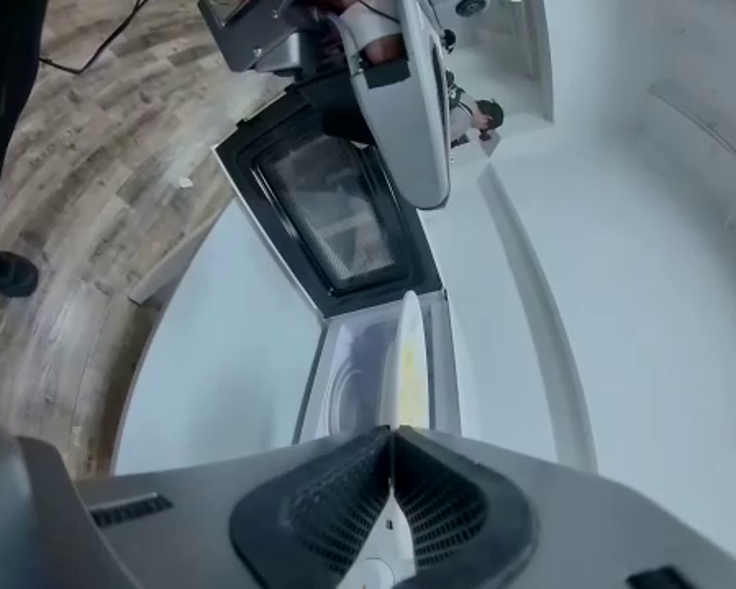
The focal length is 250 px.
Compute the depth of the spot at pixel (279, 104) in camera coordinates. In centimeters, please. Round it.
About 27 cm.
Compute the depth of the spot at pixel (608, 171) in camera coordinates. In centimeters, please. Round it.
About 131 cm.
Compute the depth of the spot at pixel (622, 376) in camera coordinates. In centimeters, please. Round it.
About 79 cm.
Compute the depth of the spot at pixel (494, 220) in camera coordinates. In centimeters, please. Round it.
About 177 cm.
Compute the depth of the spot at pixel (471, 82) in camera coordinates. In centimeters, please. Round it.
About 272 cm.
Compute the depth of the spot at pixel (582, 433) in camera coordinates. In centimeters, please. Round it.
About 86 cm.
